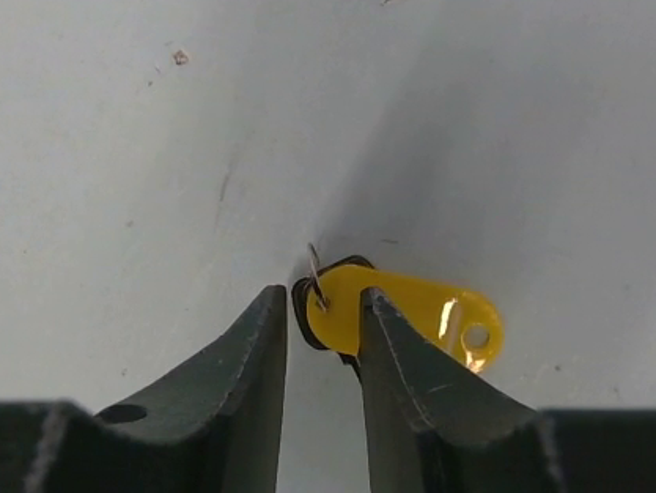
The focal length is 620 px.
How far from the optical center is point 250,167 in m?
0.17

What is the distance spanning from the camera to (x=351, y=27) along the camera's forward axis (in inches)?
6.35

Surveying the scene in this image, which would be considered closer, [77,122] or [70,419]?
[70,419]

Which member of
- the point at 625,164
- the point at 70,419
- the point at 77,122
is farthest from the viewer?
the point at 77,122

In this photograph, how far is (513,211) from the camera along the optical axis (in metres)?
0.16

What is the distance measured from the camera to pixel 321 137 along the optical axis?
163 mm

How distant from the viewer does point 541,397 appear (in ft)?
0.51

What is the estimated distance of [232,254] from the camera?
0.552ft

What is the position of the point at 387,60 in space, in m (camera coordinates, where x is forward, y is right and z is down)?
(0.160, 0.016, -0.049)

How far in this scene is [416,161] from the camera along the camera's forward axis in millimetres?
160

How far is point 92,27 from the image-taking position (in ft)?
0.57

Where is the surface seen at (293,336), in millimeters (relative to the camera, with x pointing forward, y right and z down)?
(165, -9, 24)

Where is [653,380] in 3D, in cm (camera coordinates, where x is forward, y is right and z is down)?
(15.2, 8.1, 3.3)

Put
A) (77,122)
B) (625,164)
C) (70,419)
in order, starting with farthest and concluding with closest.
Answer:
1. (77,122)
2. (625,164)
3. (70,419)

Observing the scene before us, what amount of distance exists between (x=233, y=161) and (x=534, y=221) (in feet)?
0.26

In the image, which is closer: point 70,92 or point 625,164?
point 625,164

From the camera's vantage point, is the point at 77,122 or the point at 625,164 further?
the point at 77,122

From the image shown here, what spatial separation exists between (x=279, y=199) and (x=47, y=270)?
0.07m

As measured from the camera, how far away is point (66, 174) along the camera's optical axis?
0.575ft

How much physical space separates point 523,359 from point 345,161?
68mm

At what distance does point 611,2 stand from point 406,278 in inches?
3.37

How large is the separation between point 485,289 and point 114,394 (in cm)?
10.7

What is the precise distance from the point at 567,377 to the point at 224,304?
0.300 ft
